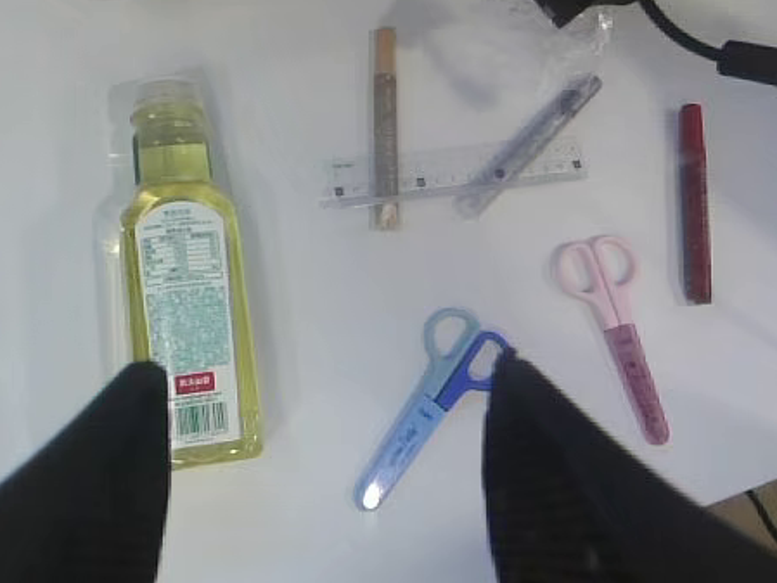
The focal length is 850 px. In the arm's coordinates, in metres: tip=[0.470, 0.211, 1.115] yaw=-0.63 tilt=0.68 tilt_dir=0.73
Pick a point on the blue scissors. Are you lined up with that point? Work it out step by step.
Blue scissors: at (449, 379)
Where the gripper would land if it went straight down: (218, 444)
Gap right in the picture ≈ 0.130 m
Gap up in the picture ≈ 0.035 m
Picture right, in the arm's axes = (cos(yaw), sin(yaw)) = (cos(-0.63), sin(-0.63)) = (0.808, -0.589)
Picture up, in the arm's axes = (-sin(yaw), cos(yaw)) = (0.589, 0.808)
Move = gap right * picture right + gap up * picture up = 0.130 * (0.808, -0.589) + 0.035 * (0.589, 0.808) = (0.126, -0.048) m
Target = tip + move = (0.470, 0.211) + (0.126, -0.048) = (0.596, 0.163) m
Length of the move = sqrt(0.126^2 + (-0.048)^2) = 0.135 m
Lined up (within 0.02 m)? 0.135 >= 0.02, so no
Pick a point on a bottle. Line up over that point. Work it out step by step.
Bottle: at (184, 262)
Where the gripper would land if it went straight down: (218, 444)
Gap right in the picture ≈ -0.020 m
Gap up in the picture ≈ 0.085 m
Picture right, in the arm's axes = (cos(yaw), sin(yaw)) = (cos(-0.63), sin(-0.63)) = (0.808, -0.589)
Picture up, in the arm's axes = (-sin(yaw), cos(yaw)) = (0.589, 0.808)
Move = gap right * picture right + gap up * picture up = -0.020 * (0.808, -0.589) + 0.085 * (0.589, 0.808) = (0.034, 0.080) m
Target = tip + move = (0.470, 0.211) + (0.034, 0.080) = (0.504, 0.291) m
Length of the move = sqrt(0.034^2 + 0.080^2) = 0.087 m
Already lined up (within 0.02 m)? 0.087 >= 0.02, so no
